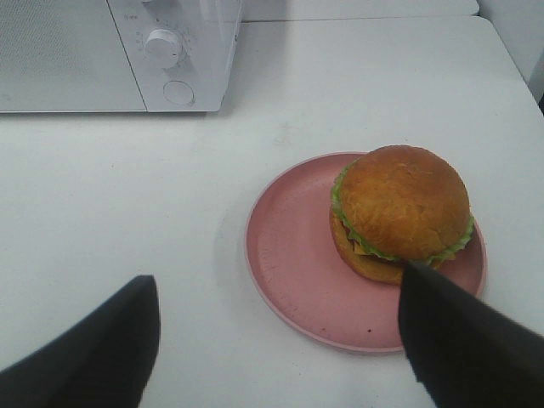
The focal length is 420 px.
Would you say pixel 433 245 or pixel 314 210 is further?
pixel 314 210

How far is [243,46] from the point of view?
0.65 metres

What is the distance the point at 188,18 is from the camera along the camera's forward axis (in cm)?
43.7

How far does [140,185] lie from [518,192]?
408 mm

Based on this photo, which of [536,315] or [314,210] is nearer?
[536,315]

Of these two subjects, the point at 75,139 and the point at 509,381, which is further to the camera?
the point at 75,139

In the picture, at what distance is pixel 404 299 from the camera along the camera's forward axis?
0.12m

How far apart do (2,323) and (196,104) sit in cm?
30.3

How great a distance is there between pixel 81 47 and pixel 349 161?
1.050ft

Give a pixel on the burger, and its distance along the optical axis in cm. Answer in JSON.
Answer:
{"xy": [399, 213], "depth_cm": 32.4}

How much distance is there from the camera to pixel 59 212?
46.3 cm

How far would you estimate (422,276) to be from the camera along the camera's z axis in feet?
0.35

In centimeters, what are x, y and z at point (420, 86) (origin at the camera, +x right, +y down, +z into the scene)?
(19.8, -13.6, 57.0)

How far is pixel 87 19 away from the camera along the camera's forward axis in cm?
44.6

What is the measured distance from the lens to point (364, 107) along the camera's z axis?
21.57 inches

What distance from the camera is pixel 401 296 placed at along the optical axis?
0.390ft

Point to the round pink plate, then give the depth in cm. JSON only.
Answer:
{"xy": [289, 256], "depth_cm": 40.8}

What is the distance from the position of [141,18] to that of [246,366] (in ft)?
1.15

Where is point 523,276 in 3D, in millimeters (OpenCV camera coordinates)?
(227, 81, 389)
